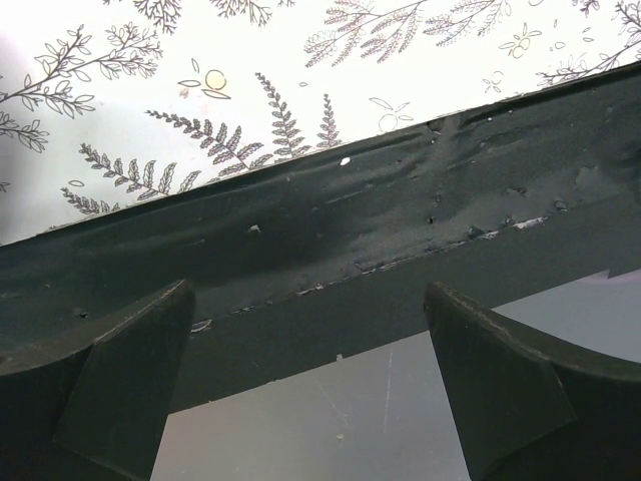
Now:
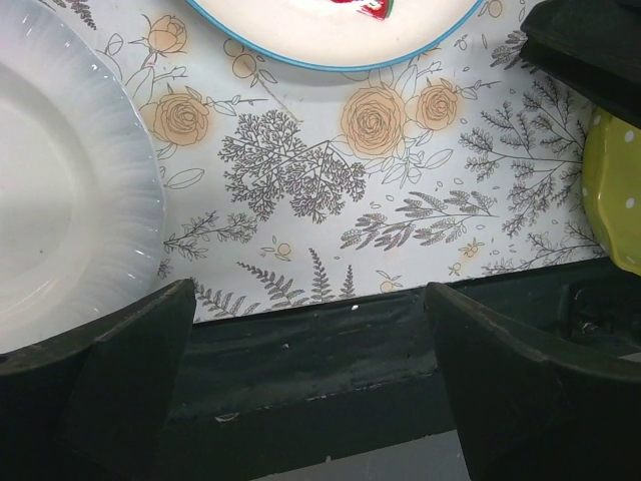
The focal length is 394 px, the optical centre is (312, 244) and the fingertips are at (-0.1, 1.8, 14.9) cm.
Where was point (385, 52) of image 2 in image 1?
out of view
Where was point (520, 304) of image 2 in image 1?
[594, 127]
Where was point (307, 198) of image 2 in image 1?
out of view
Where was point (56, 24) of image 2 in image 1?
out of view
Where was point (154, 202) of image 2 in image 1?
out of view
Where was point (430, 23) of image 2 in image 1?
out of view
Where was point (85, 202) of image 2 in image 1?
out of view
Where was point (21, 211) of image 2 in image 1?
out of view
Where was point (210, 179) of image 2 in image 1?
out of view
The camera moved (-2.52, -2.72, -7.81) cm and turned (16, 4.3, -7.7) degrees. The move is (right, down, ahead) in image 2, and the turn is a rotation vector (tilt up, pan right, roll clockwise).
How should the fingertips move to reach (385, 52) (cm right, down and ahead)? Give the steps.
Match in image 1: out of view, so can't triangulate
Depth by eye ≈ 20.6 cm
Right of the camera = (x − centre x) × depth ÷ focal length = (385 − 312) × 20.6 ÷ 394 = 3.8 cm
Down from the camera = (y − centre y) × depth ÷ focal length = (52 − 244) × 20.6 ÷ 394 = -10.0 cm
From the fingertips = (right, down, depth) − fingertips = (3.8, -10.0, 20.6) − (-0.1, 1.8, 14.9) = (3.9, -11.8, 5.7) cm
Is that point where the fingertips would close? no
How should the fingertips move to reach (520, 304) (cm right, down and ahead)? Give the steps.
Match in image 1: (594, 127)
Lens distortion: small
With the camera's turn undone = (594, 127) rotated by (-16, -4.3, 7.7) degrees = (549, 276)
Shift in x = 549 − 520 = 29 px
Pixels from centre = 549 − 312 = 237 px
Depth = (focal length × move right − pixels from centre × move ahead) ÷ shift = (394 × (-2.52) − 237 × (-7.81)) ÷ 29 = (-992.88 − (-1850.97)) ÷ 29 = 858.09 ÷ 29 = 29.6 cm
Right of the camera ≈ 15.8 cm
Down from the camera ≈ 4.5 cm
From the fingertips = (right, down, depth) − fingertips = (15.8, 4.5, 29.6) − (-0.1, 1.8, 14.9) = (15.9, 2.7, 14.7) cm
Is that point where the fingertips would close? no
